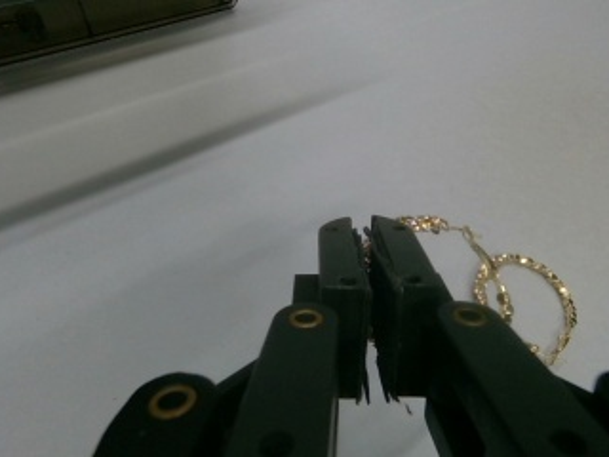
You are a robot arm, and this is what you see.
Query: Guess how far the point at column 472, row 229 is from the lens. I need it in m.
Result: Somewhere near 0.18 m.
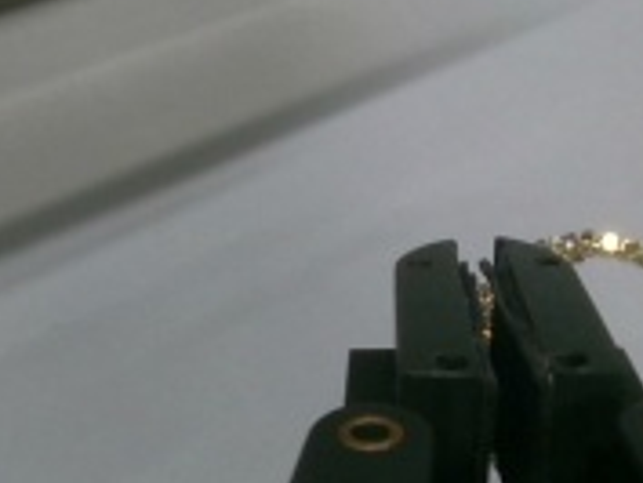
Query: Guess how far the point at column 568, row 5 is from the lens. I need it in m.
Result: Somewhere near 0.23 m.
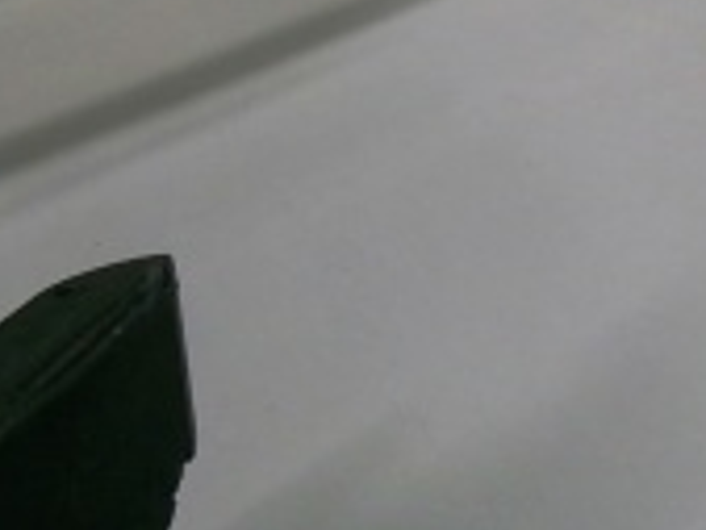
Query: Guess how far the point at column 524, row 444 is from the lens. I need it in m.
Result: Somewhere near 0.14 m.
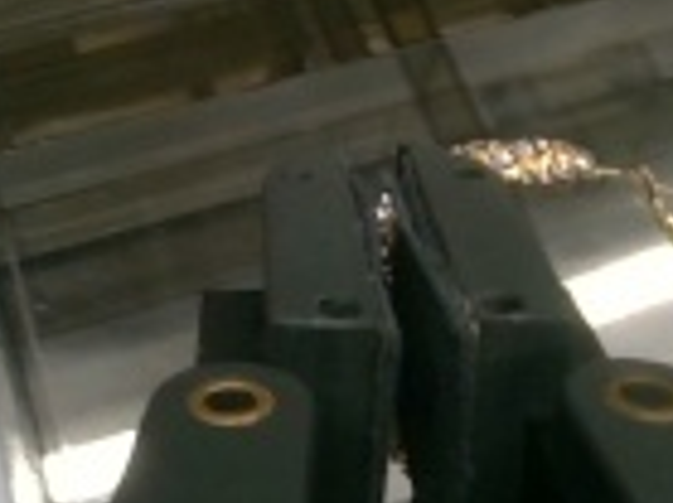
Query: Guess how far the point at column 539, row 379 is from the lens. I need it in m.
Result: Somewhere near 0.08 m.
